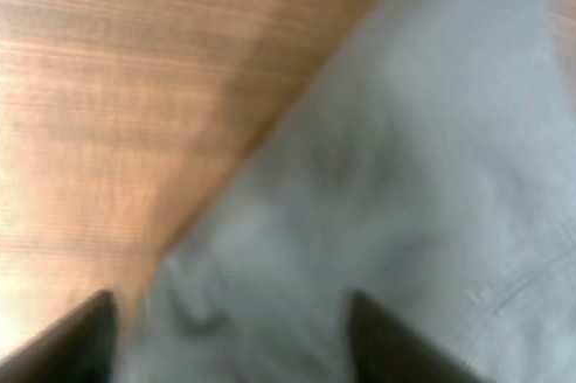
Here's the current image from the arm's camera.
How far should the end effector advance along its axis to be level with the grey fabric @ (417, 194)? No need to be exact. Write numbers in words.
One hundred twenty-three millimetres.
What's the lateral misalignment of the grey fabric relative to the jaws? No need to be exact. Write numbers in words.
One hundred seven millimetres to the right.
